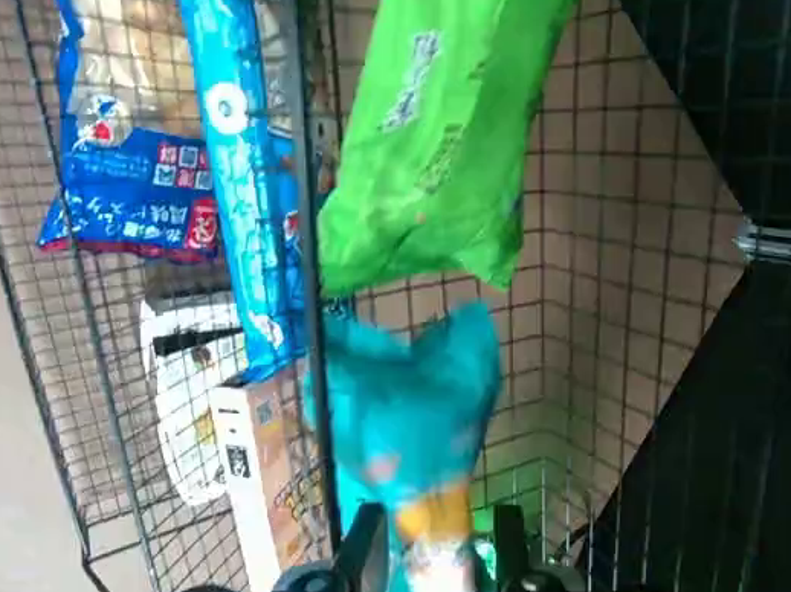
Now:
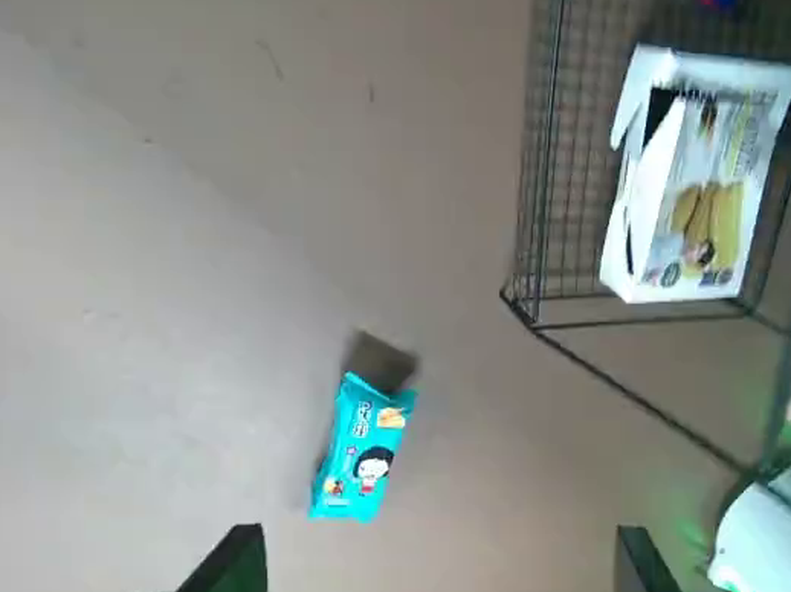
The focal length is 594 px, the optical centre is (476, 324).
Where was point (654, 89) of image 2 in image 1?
[155, 338]
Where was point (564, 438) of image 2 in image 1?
out of view
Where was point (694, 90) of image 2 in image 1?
[191, 332]
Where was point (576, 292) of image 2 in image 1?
[163, 493]
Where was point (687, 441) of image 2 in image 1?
hidden
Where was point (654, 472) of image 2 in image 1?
out of view
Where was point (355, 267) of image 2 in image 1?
out of view
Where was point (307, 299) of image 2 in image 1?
out of view
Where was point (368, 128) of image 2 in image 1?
out of view
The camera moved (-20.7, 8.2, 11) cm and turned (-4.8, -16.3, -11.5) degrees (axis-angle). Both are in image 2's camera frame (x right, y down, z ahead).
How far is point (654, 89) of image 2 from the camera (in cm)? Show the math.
In image 1: (155, 338)
Lens distortion: small
Without the rotation = (155, 338) rotated by (4.8, 16.3, 11.5) degrees = (355, 247)
Shift in x = 355 - 654 = -299 px
Pixels from centre = 355 - 476 = -121 px
Depth = (focal length × move right - pixels from centre × move ahead) / shift = (594 × (-20.7) - (-121) × 11) / (-299) = (-12295.8 - (-1331)) / (-299) = -10964.8 / (-299) = 36.7 cm
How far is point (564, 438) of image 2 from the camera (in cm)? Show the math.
In image 1: out of view, so can't triangulate
Depth ≈ 50.3 cm
